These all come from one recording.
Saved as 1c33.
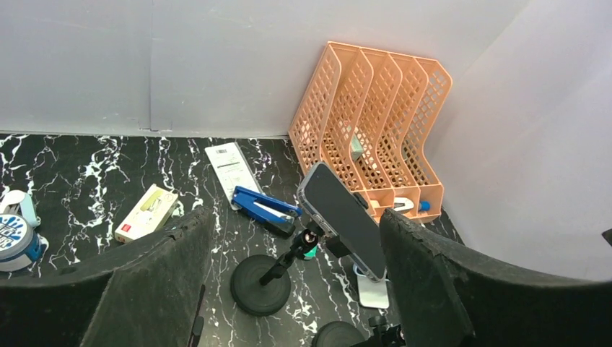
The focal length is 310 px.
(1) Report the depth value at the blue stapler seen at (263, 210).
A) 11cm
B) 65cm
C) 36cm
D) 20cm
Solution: B
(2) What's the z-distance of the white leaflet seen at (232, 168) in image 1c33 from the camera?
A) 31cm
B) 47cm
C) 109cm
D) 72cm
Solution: D
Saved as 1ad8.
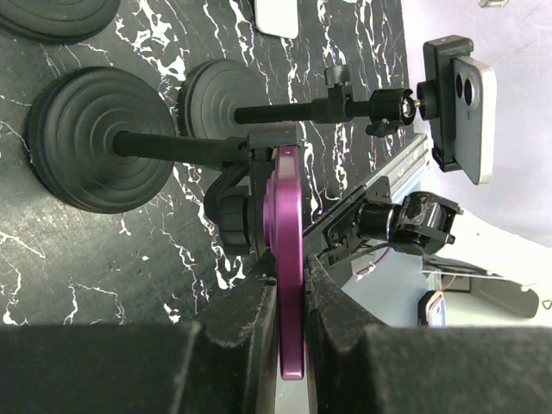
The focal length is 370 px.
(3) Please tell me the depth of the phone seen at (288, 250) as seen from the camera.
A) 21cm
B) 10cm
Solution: B
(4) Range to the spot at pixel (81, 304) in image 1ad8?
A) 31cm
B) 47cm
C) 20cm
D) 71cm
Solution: A
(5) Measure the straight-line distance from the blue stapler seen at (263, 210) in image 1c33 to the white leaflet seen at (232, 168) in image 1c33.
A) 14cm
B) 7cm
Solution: A
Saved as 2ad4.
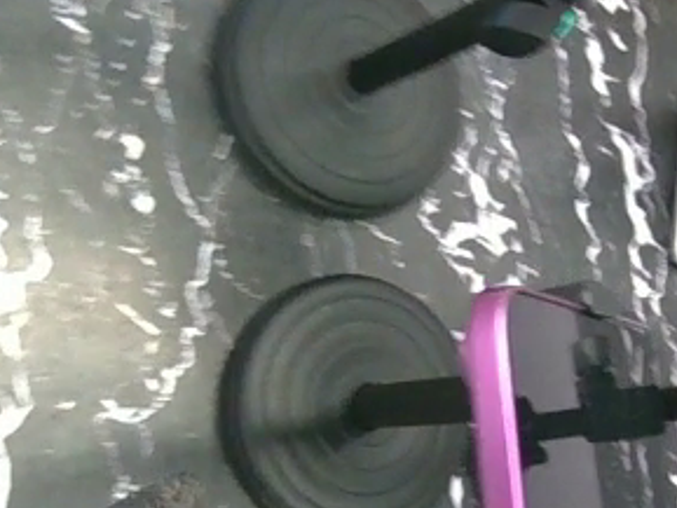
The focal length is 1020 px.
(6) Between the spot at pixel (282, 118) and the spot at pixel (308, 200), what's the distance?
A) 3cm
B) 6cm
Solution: A
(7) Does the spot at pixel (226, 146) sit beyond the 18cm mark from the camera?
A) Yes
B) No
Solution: A
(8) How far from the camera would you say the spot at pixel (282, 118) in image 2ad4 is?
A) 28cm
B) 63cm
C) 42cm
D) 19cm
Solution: C
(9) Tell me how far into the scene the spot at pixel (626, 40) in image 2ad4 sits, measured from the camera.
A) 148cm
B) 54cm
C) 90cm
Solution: B
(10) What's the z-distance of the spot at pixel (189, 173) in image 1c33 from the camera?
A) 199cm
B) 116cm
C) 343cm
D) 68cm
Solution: D
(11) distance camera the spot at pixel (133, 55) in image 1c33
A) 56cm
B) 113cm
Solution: A
